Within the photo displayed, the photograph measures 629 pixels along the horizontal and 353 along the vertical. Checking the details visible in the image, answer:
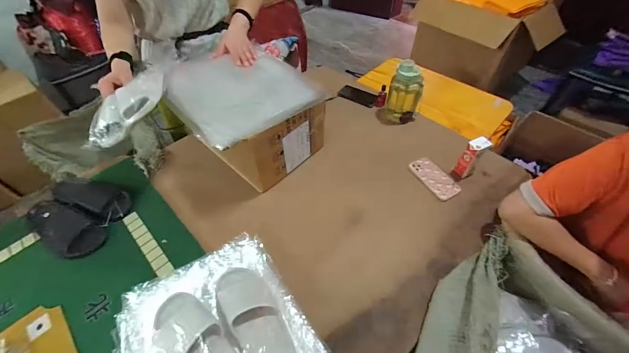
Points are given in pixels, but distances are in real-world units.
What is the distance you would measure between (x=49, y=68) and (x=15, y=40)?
0.36 m

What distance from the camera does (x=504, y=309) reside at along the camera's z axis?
1.911ft

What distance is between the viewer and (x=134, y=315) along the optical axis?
22.94 inches

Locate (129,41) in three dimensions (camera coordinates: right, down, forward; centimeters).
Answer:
(-57.3, -41.8, 87.1)

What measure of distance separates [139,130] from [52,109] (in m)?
0.88

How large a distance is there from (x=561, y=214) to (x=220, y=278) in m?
0.76

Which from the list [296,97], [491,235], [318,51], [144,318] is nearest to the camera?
[144,318]

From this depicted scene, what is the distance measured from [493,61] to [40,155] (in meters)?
2.11

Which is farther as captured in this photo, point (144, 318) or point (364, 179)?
point (364, 179)

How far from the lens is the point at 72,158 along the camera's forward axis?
1.12 metres

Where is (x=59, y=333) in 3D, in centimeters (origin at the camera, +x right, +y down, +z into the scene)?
(-57.1, 35.2, 62.9)

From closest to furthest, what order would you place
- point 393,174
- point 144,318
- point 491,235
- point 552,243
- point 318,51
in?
point 144,318
point 552,243
point 491,235
point 393,174
point 318,51

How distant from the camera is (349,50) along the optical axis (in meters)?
2.37

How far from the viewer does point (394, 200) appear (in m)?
1.03

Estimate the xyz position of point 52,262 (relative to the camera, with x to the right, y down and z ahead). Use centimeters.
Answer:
(-66.8, 21.9, 71.6)

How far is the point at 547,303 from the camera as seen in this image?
603 millimetres

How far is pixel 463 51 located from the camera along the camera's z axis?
1654 mm

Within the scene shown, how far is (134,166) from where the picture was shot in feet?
2.95

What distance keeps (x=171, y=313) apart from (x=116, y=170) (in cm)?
55.0

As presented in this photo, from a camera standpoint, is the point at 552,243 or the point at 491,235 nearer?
the point at 552,243

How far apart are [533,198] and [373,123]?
0.57 m

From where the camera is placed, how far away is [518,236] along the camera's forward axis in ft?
2.20

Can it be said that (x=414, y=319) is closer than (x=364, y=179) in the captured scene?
Yes
